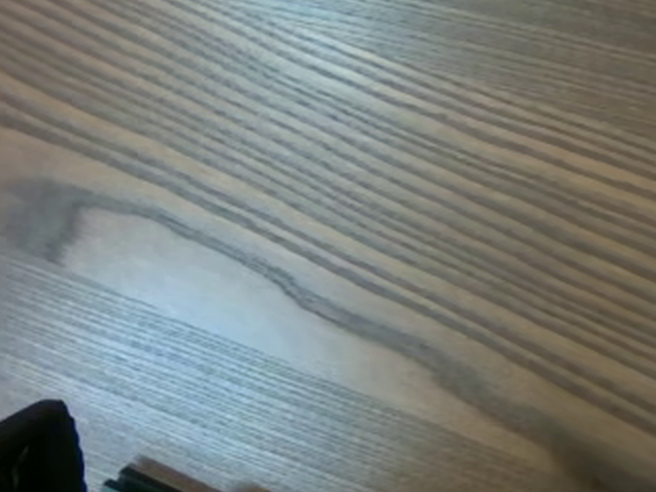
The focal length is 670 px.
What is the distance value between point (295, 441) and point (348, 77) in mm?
172

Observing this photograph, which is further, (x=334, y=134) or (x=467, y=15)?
(x=334, y=134)

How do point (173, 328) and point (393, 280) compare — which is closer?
point (393, 280)

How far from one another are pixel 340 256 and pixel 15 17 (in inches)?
8.10

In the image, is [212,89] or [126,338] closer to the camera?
[212,89]

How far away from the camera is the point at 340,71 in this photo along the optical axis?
299 mm

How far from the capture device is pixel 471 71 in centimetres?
28.2

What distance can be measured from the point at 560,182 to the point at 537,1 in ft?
0.256

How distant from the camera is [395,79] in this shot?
0.292 m

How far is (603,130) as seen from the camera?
10.56 inches

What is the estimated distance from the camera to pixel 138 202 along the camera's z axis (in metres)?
0.337

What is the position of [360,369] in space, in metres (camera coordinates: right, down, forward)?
(0.016, 0.056, 0.312)

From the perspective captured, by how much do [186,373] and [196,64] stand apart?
5.86 inches

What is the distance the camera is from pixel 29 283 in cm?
36.0

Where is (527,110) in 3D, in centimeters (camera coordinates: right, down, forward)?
(8.6, -5.8, 27.7)

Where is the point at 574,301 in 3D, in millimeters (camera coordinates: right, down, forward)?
(106, 24, 279)

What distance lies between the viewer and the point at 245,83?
31.3 cm

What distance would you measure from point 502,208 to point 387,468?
131mm

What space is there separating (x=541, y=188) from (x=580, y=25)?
71mm

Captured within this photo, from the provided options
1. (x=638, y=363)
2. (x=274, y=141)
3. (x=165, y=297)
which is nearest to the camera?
(x=638, y=363)

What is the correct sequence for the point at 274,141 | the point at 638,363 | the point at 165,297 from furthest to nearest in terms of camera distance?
the point at 165,297
the point at 274,141
the point at 638,363

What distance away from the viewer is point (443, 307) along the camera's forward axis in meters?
0.297

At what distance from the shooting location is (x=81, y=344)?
35.5cm
